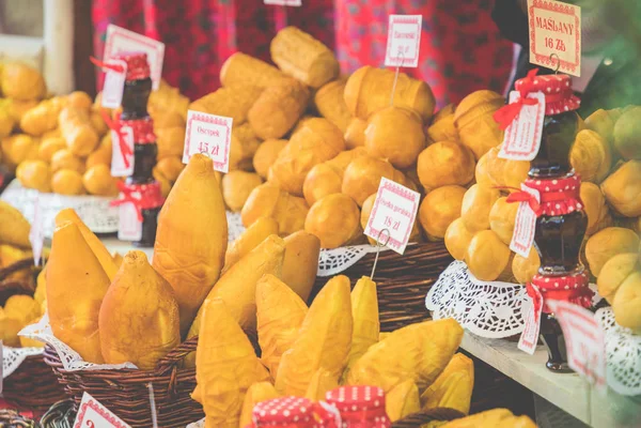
Find the distance between the cardboard tag at [582, 340] and the camera. 1.34 m
Work out how far the cone-shaped cheese at [191, 237] is from the price tag on stick at [393, 214]. 0.25 m
How far does the price tag on stick at [393, 214] lie from the point of view of this shot? 1.75 m
For this image, determine the depth of the white lace doily at [64, 349]. 1.70 m
Can you tell how much farther the camera is from the wicker basket at [401, 281] than from the jar lid at [550, 91]? 0.37 m
Going by depth from the camera, is the spot at [301, 81] the nearer one relative to the cone-shaped cheese at [191, 237]? (Y/N) N
I want to know how far the spot at [372, 91] is from the camera. 2.10 m
